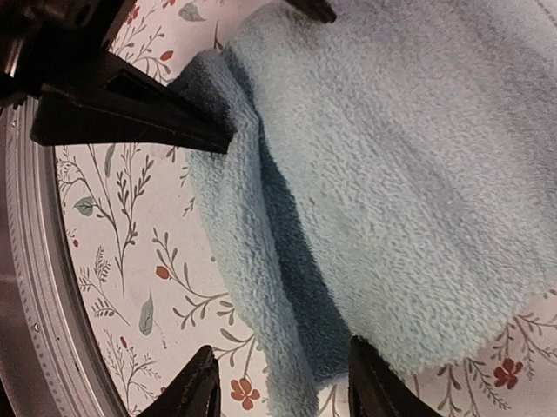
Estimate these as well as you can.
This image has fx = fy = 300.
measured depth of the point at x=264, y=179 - 12 centimeters.
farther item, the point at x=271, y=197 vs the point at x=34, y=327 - The point at x=34, y=327.
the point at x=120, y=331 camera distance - 17 centimeters.
